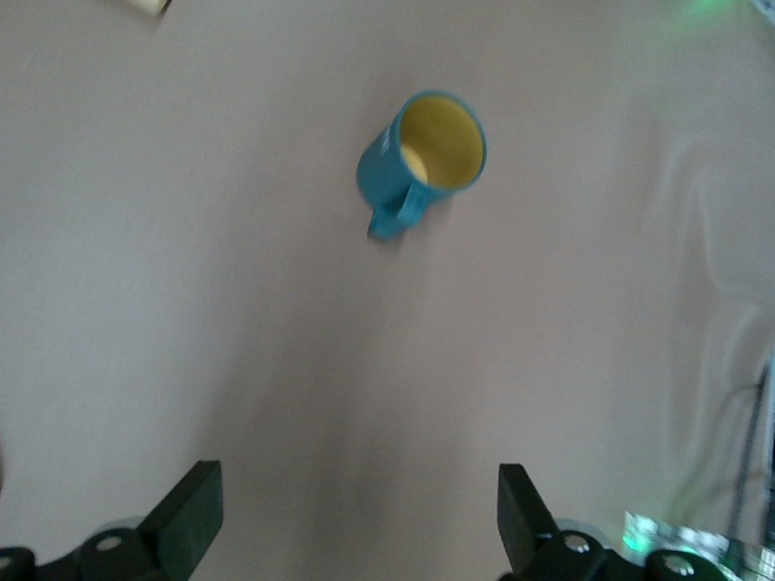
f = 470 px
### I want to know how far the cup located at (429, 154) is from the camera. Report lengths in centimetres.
About 43.4 cm

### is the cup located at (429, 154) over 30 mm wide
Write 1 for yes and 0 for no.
1

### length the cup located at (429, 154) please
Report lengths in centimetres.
About 11.7 cm

